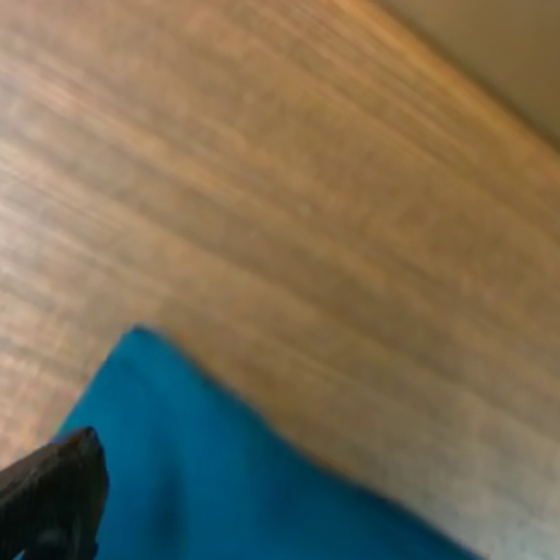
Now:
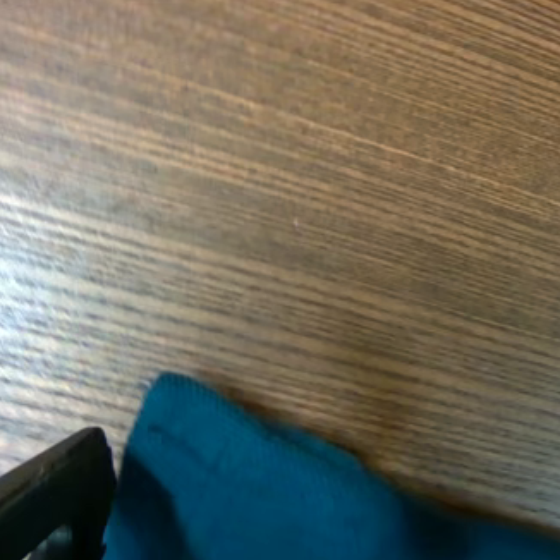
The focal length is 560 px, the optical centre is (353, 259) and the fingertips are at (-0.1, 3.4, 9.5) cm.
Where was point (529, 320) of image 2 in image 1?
[406, 345]
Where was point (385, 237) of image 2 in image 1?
[316, 261]
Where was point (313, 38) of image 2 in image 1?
[296, 102]
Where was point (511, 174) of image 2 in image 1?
[418, 236]
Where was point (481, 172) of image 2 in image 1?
[396, 230]
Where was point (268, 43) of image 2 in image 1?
[261, 98]
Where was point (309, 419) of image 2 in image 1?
[231, 382]
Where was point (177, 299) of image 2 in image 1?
[150, 273]
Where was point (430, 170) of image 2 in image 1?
[360, 220]
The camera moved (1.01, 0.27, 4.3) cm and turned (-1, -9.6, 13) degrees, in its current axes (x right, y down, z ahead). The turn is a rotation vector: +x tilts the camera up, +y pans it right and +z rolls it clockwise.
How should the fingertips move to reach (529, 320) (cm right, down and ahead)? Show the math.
Match in image 1: (406, 345)
Lens distortion: small, but there's too little parallax to triangulate reliably
Estimated depth ≈ 13.5 cm
Right of the camera = (x - centre x) · depth / focal length = (529 - 353) · 13.5 / 560 = 4.2 cm
Down from the camera = (y - centre y) · depth / focal length = (320 - 259) · 13.5 / 560 = 1.5 cm
Offset = (right, down, depth) - fingertips = (4.2, 1.5, 13.5) - (-0.1, 3.4, 9.5) = (4.3, -1.9, 4.0) cm
Would closing now pinch that exact spot? no
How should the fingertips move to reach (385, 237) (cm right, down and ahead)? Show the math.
Match in image 1: (316, 261)
Lens distortion: small
With the camera's turn undone = (316, 261) rotated by (1, 9.6, -13) degrees = (410, 249)
Parallax in x = 410 - 385 = 25 px
Pixels from centre = 410 - 353 = 57 px
Depth = (focal length · move right - pixels from centre · move ahead) / parallax = (560 · 1.01 - 57 · 4.3) / 25 = (565.6 - 245.1) / 25 = 320.5 / 25 = 12.8 cm
Right of the camera = (x - centre x) · depth / focal length = (385 - 353) · 12.8 / 560 = 0.7 cm
Down from the camera = (y - centre y) · depth / focal length = (237 - 259) · 12.8 / 560 = -0.5 cm
Offset = (right, down, depth) - fingertips = (0.7, -0.5, 12.8) - (-0.1, 3.4, 9.5) = (0.8, -3.9, 3.3) cm
Would closing now pinch that exact spot? no
